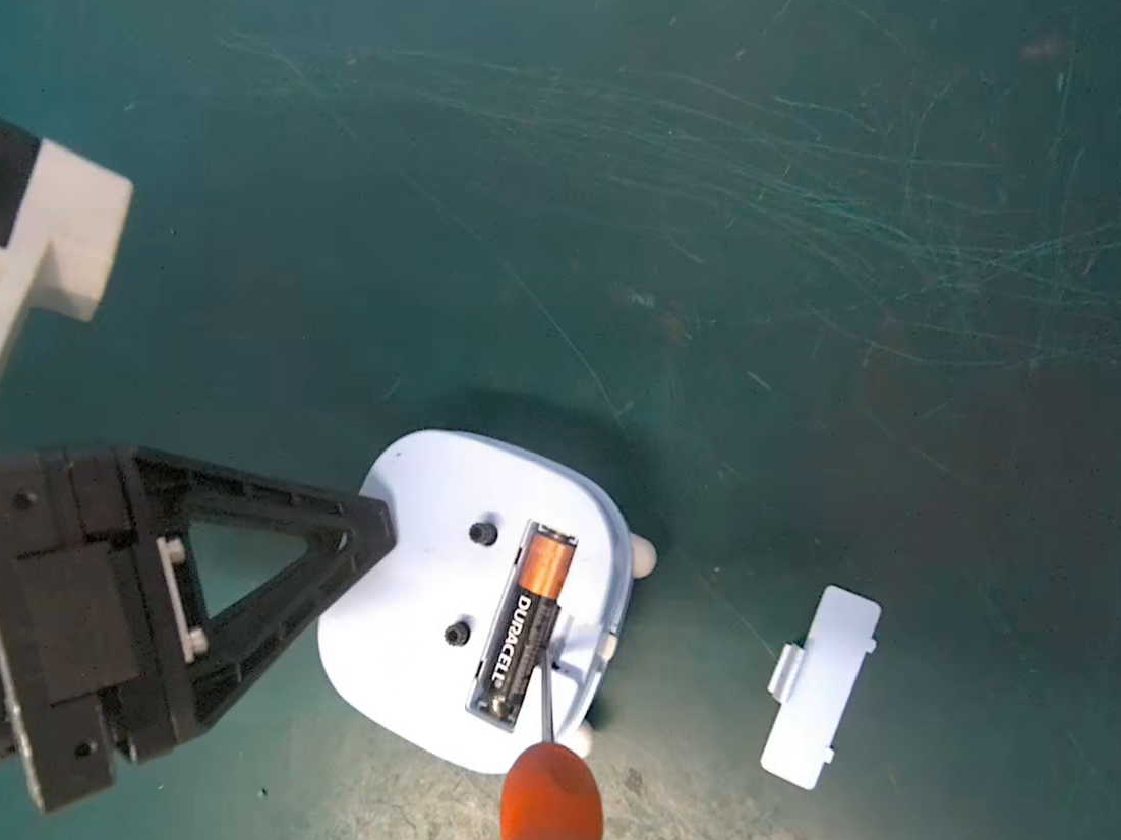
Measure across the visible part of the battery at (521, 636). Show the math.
Actual span ~ 5.6 cm
Endpoints: (493, 720), (558, 531)
Span in the image = sqrt((558 - 493)**2 + (720 - 531)**2) = 200 px
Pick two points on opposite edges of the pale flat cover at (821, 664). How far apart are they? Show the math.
Actual span ~ 5.8 cm
Endpoints: (779, 777), (850, 591)
Span in the image = sqrt((850 - 779)**2 + (777 - 591)**2) = 199 px
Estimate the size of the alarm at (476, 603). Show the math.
Actual span ~ 9.1 cm
Endpoints: (419, 746), (536, 453)
Span in the image = sqrt((536 - 419)**2 + (746 - 453)**2) = 315 px
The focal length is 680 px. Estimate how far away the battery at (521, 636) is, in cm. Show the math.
Depth = focal length * actual span / span in the image = 680 * 5.6 / 200 = 19.0 cm
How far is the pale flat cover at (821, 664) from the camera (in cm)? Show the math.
Depth = focal length * actual span / span in the image = 680 * 5.8 / 199 = 19.8 cm
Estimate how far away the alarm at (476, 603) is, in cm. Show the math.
Depth = focal length * actual span / span in the image = 680 * 9.1 / 315 = 19.6 cm
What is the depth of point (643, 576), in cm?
22.9
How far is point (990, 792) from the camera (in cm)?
19.8
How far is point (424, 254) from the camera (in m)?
0.266
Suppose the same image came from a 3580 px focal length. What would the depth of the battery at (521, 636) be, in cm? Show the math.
Depth = focal length * actual span / span in the image = 3580 * 5.6 / 200 = 100.2 cm
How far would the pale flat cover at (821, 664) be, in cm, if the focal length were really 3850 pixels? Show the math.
Depth = focal length * actual span / span in the image = 3850 * 5.8 / 199 = 112.2 cm
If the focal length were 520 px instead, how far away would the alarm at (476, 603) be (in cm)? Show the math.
Depth = focal length * actual span / span in the image = 520 * 9.1 / 315 = 15.0 cm
